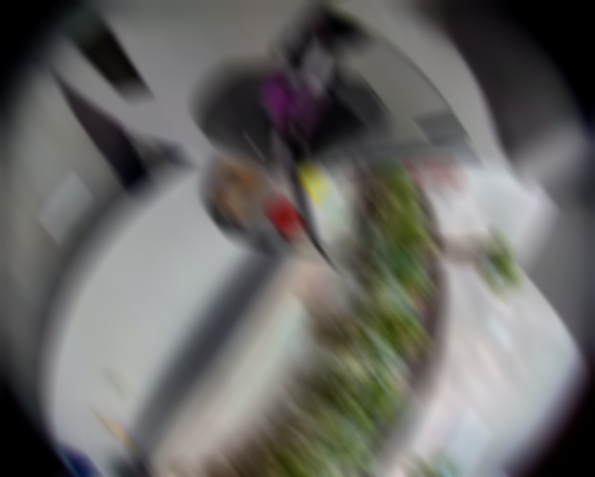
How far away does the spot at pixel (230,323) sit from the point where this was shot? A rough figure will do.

0.27m

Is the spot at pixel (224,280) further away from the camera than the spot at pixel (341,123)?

yes

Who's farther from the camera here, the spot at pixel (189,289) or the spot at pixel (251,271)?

the spot at pixel (251,271)

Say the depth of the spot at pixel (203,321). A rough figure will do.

0.27m

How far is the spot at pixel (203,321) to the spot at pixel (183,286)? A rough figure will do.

0.10m

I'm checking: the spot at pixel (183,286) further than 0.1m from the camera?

yes

